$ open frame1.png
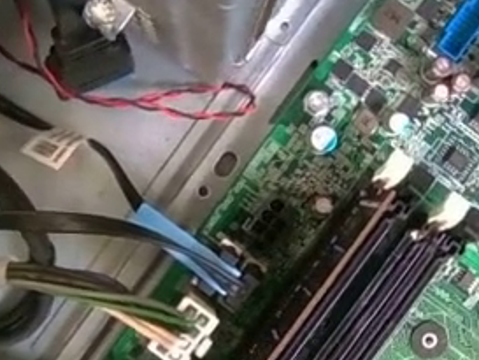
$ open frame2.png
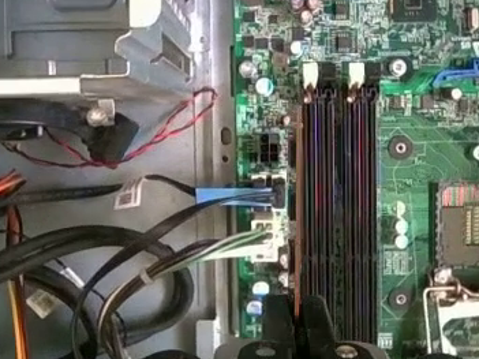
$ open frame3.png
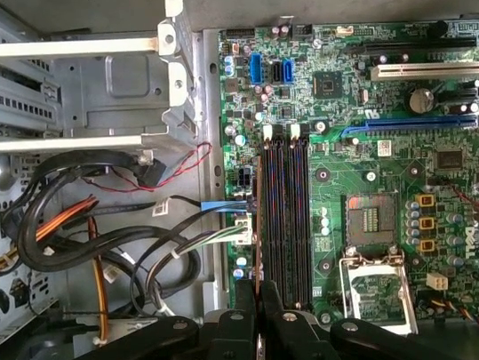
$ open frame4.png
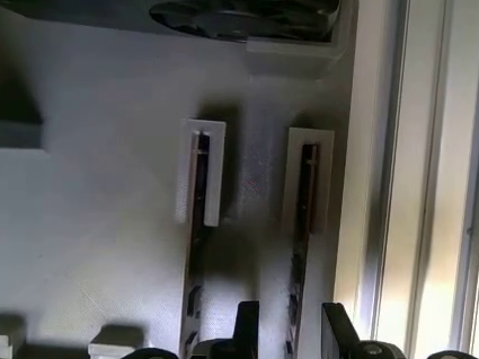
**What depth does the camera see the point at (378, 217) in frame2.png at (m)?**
~0.266 metres

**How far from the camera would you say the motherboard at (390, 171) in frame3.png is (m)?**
~0.289 metres

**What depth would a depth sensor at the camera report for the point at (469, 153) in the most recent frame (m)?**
~0.169 metres

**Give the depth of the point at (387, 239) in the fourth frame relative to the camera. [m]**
~0.172 metres

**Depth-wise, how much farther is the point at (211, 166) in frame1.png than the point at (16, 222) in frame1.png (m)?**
~0.048 metres

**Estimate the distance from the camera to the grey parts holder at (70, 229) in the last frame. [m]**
~0.174 metres

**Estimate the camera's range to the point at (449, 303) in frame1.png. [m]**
~0.224 metres

